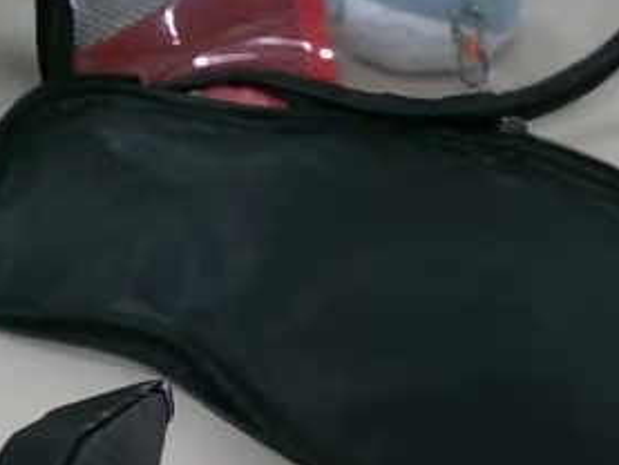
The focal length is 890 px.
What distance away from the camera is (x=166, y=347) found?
26.5 cm

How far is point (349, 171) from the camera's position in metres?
0.316

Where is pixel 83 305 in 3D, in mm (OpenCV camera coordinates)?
(-70, 23, 277)

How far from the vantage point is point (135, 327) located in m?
0.268

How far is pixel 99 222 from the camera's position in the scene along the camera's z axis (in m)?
0.302

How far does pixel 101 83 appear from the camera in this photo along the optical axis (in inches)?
13.15

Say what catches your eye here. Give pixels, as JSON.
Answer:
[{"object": "case", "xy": [329, 289]}]

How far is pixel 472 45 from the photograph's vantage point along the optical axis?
36.5 cm

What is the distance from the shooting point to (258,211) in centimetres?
30.7

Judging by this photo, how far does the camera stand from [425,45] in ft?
1.192

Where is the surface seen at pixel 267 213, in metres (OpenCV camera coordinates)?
(-0.014, -0.006, 0.306)

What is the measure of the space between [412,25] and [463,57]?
25mm
